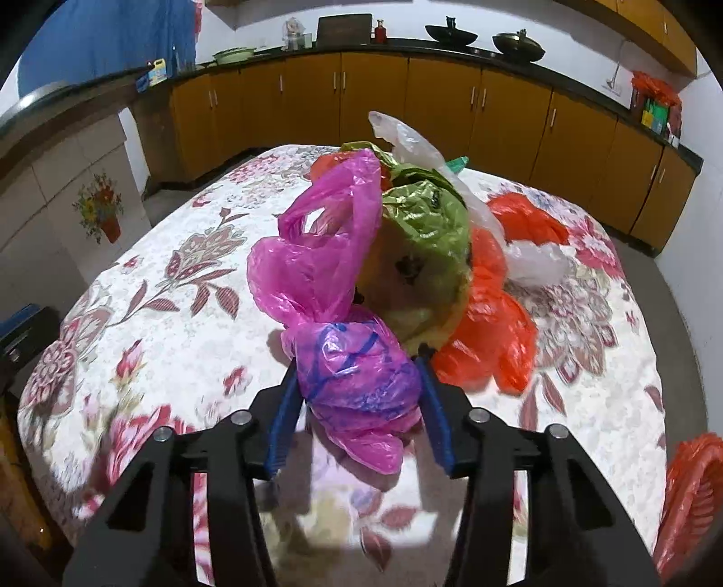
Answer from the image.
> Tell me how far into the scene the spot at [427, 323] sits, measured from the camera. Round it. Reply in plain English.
Relative to the camera, the spot at [427, 323] sits at a depth of 0.12 m.
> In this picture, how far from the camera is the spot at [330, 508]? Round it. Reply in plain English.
The spot at [330, 508] sits 0.10 m from the camera.
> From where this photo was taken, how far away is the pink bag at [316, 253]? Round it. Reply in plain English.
From the viewpoint of this photo, the pink bag at [316, 253] is 0.12 m away.
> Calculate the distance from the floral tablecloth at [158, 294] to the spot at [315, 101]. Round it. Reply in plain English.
As the crow flies, the floral tablecloth at [158, 294] to the spot at [315, 101] is 1.62 m.
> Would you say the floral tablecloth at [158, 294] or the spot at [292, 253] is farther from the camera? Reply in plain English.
Measured from the camera, the farther of the floral tablecloth at [158, 294] and the spot at [292, 253] is the floral tablecloth at [158, 294].
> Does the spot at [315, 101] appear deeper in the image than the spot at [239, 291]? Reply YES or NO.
YES
